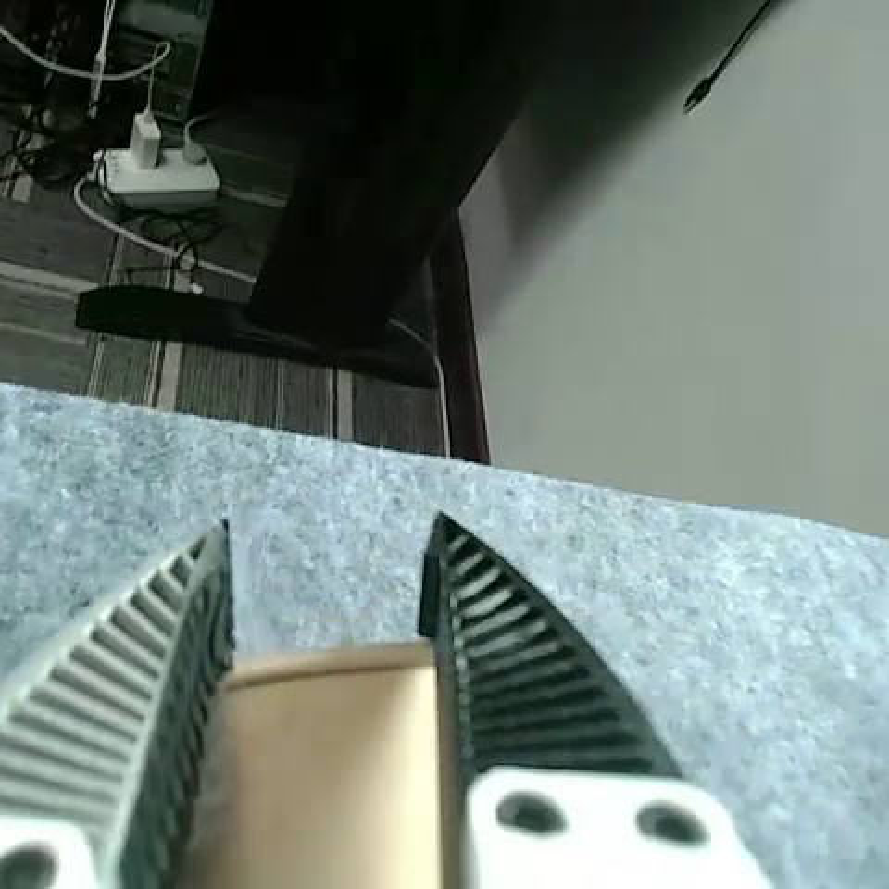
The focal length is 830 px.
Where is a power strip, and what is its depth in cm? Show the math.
Location: (175, 184)
Edge pixels: (95, 178), (219, 178)
Span in pixels = 219 - 95 = 124 px
True span ~ 16.8 cm
Distance from the camera = focal length * true span / span in pixels = 830 * 16.8 / 124 = 112.5 cm
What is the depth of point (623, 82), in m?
0.924
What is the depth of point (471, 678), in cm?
9.7
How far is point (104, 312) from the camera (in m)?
1.041
